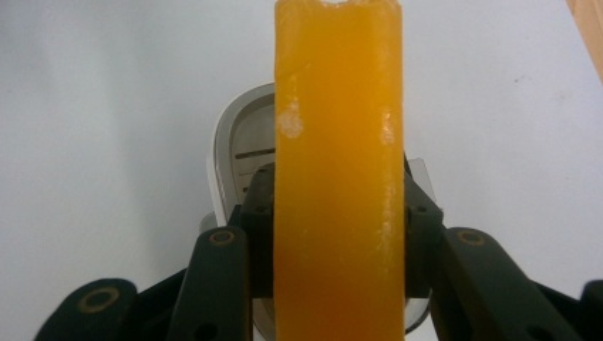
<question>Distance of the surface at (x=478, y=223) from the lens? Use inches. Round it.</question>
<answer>About 7 inches.</answer>
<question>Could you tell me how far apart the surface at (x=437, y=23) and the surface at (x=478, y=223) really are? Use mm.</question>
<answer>Somewhere around 133 millimeters.</answer>
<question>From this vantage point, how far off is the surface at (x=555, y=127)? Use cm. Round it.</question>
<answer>Roughly 20 centimeters from the viewpoint.</answer>
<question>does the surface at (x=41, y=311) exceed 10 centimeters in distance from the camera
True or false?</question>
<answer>True</answer>
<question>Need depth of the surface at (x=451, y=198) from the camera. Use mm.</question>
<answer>Its depth is about 190 millimeters.</answer>
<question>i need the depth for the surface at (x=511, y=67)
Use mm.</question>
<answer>The surface at (x=511, y=67) sits about 202 millimeters away.</answer>
